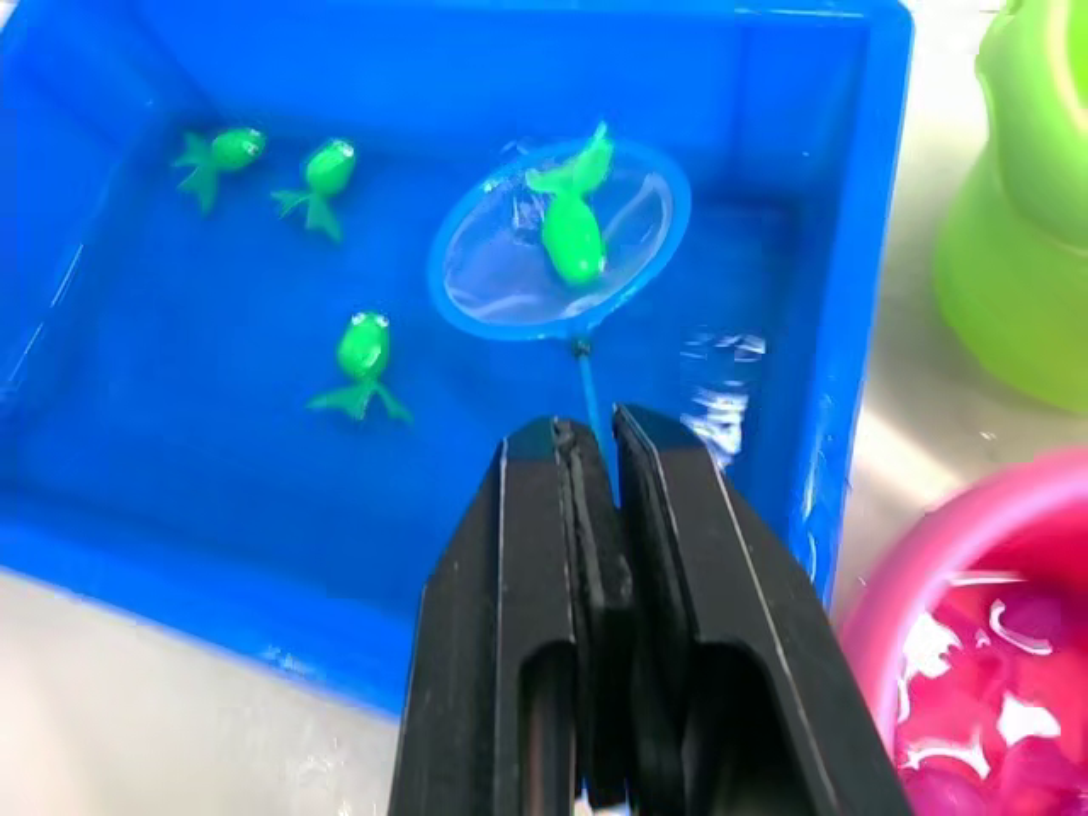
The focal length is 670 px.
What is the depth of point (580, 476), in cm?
7.4
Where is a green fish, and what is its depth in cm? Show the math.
Location: (235, 148)
Endpoints: (181, 189), (238, 127)
Apparent size = sqrt((238 - 181)^2 + (189 - 127)^2) = 84 px
True size ≈ 3.6 cm
Depth = focal length * true size / apparent size = 670 * 3.6 / 84 = 28.7 cm
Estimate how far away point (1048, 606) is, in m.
0.167
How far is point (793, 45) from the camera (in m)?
0.172
